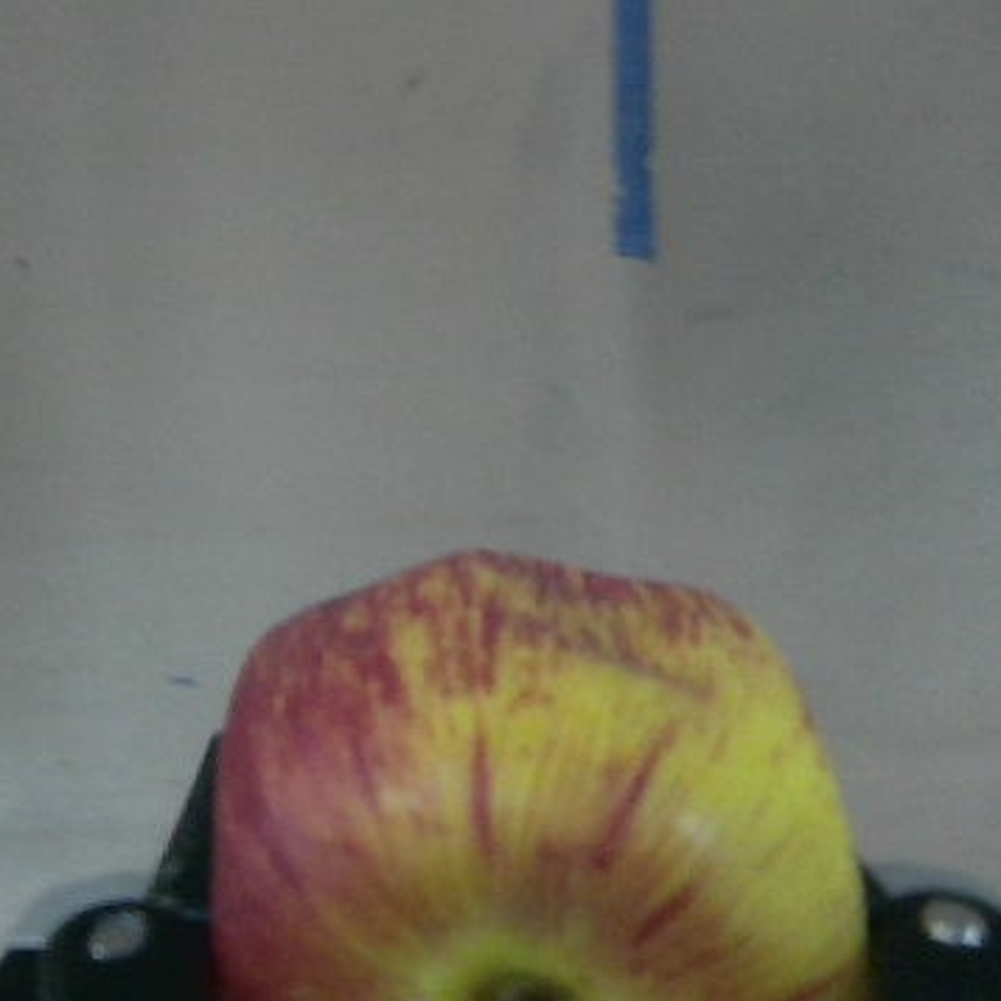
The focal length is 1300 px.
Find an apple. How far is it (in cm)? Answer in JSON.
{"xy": [520, 780], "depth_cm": 10.7}
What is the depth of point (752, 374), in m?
0.326
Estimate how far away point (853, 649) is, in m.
0.330
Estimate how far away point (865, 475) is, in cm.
32.9
